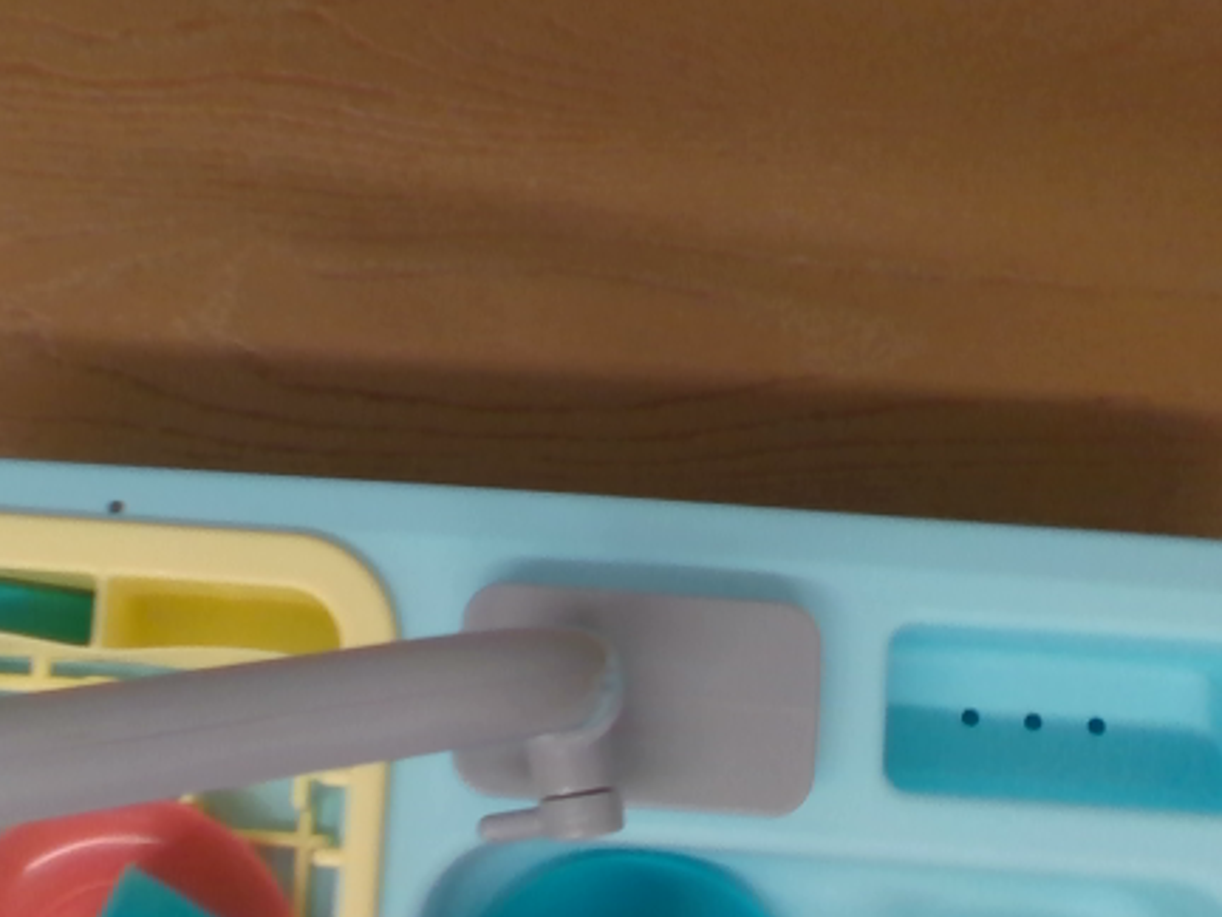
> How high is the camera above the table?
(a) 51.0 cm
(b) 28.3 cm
a
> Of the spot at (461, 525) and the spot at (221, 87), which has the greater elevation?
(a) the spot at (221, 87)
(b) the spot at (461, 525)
b
